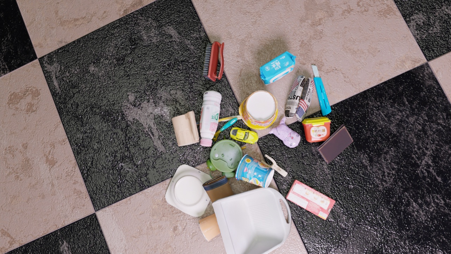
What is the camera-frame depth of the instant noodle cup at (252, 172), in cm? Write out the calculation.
Opposite edges: (238, 165), (271, 180)
True size parallel to the image plane ≈ 12.7 cm
Size in the image = √((271 − 238)² + (180 − 165)²) = 36 px
Focal length ≈ 320 px
Depth = focal length × true size / size in the image = 320 × 12.7 / 36 = 112.9 cm
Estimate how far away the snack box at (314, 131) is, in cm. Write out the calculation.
Opposite edges: (301, 122), (330, 122)
True size parallel to the image plane ≈ 10.2 cm
Size in the image = 330 − 301 = 29 px
Depth = focal length × true size / size in the image = 320 × 10.2 / 29 = 112.6 cm
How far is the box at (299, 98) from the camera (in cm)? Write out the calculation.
Opposite edges: (310, 77), (297, 121)
True size parallel to the image plane ≈ 16.2 cm
Size in the image = √((310 − 297)² + (121 − 77)²) = 46 px
Depth = focal length × true size / size in the image = 320 × 16.2 / 46 = 112.7 cm
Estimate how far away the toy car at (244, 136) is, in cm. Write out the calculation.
Opposite edges: (230, 132), (258, 139)
True size parallel to the image plane ≈ 10.6 cm
Size in the image = √((258 − 230)² + (139 − 132)²) = 29 px
Depth = focal length × true size / size in the image = 320 × 10.6 / 29 = 117.0 cm
